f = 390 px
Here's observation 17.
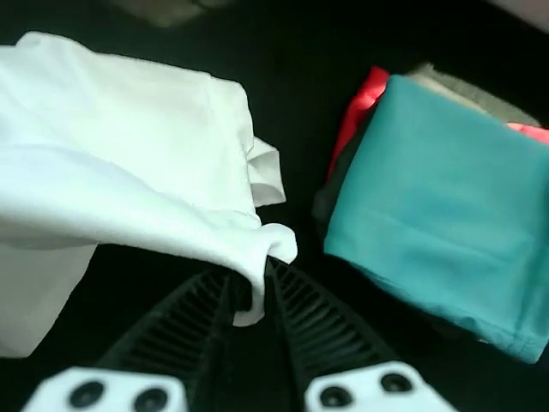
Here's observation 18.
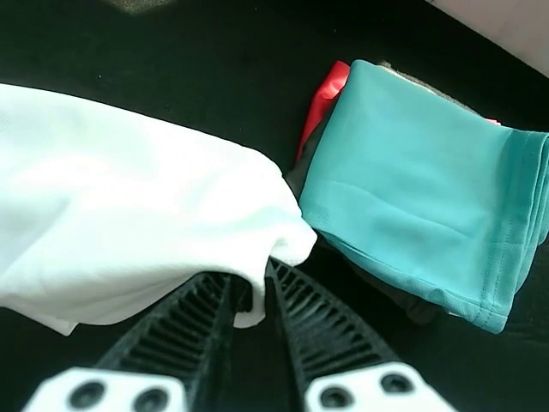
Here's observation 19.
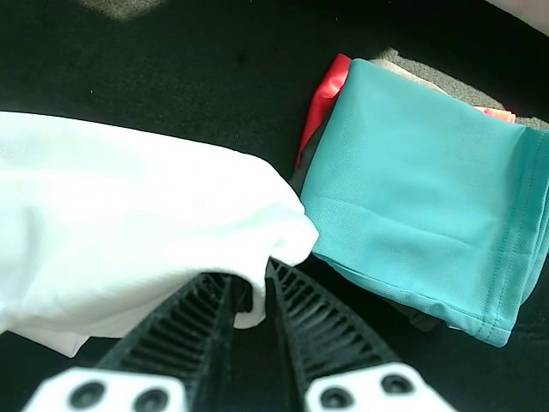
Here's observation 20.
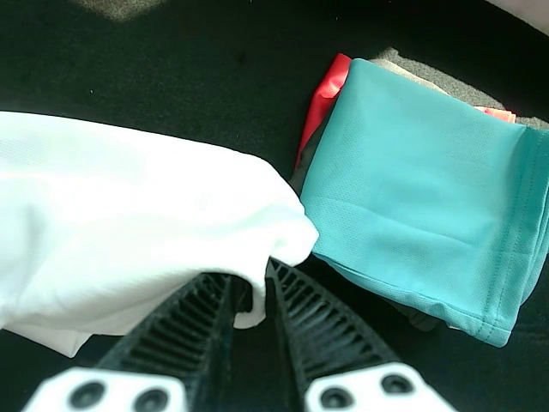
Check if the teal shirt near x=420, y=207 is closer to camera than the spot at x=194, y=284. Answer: No.
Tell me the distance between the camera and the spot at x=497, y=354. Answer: 0.301 m.
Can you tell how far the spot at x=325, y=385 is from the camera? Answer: 0.075 m.
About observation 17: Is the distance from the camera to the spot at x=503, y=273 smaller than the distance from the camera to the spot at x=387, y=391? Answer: No.
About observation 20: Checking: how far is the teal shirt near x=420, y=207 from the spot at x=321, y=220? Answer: 0.068 m.
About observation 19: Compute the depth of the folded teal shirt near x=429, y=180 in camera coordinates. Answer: 0.247 m.
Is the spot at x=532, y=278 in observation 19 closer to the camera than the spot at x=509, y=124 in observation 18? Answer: Yes.
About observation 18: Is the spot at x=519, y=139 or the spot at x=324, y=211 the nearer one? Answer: The spot at x=324, y=211.
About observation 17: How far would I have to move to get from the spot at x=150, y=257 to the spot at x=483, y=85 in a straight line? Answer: 0.306 m.
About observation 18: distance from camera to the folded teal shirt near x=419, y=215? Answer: 0.248 m.
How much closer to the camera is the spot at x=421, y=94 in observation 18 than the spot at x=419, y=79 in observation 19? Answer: 0.062 m.
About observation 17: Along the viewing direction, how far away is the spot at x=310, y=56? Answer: 0.303 m.
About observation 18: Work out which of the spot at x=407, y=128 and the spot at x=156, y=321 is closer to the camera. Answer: The spot at x=156, y=321.
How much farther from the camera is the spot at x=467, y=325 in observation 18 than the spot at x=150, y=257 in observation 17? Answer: 0.052 m.
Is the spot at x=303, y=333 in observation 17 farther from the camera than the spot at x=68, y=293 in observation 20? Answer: No.
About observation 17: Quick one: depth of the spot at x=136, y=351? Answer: 0.086 m.
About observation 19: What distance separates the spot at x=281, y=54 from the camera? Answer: 0.309 m.
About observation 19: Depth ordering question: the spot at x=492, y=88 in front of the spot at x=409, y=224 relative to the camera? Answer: No.
